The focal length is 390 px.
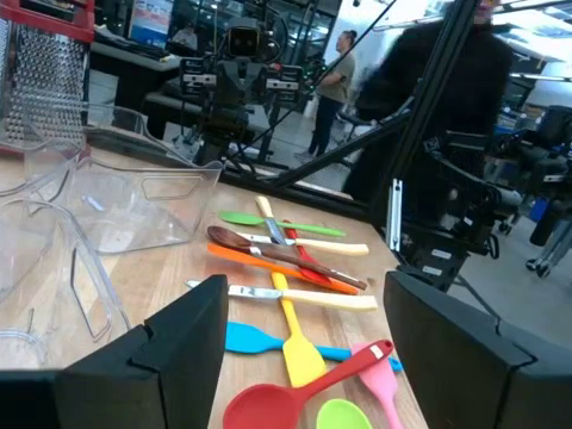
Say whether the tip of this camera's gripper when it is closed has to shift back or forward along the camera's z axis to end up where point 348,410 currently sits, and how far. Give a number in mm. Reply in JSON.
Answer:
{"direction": "forward", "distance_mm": 183}

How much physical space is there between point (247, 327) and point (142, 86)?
0.86 metres

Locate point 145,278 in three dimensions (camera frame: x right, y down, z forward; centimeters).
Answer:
(-14.7, 6.7, 39.5)

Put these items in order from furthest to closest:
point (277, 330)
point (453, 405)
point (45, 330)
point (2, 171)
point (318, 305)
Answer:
1. point (2, 171)
2. point (318, 305)
3. point (277, 330)
4. point (45, 330)
5. point (453, 405)

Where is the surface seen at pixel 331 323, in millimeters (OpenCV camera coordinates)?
(50, 121, 428)

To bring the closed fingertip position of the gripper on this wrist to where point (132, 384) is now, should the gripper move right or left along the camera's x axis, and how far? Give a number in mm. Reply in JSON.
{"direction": "left", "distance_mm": 25}

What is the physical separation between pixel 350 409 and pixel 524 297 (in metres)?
3.33

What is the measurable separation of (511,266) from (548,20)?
322.9 cm

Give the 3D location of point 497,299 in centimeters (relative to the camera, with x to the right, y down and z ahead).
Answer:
(152.1, 61.5, 283.6)

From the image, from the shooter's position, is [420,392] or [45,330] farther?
[45,330]

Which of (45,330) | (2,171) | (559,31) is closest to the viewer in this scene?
(45,330)

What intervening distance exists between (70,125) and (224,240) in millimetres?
317

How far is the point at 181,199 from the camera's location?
44.3 cm

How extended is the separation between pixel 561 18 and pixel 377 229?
5552mm

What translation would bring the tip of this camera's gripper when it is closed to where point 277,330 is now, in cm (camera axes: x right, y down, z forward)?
(-1.4, 9.6, 27.6)

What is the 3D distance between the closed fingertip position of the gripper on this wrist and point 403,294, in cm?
2.9

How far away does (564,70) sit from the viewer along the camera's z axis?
16.027 feet

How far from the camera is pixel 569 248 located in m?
3.67

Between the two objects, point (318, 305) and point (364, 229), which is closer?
point (318, 305)

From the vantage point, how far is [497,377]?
0.06 metres

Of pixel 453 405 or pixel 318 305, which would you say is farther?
pixel 318 305

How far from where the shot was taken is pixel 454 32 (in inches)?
26.62

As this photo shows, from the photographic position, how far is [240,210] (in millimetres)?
652

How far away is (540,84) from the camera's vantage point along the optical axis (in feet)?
16.53

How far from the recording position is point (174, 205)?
0.44 metres

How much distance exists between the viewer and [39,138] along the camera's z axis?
1.812ft

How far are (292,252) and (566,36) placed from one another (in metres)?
5.83
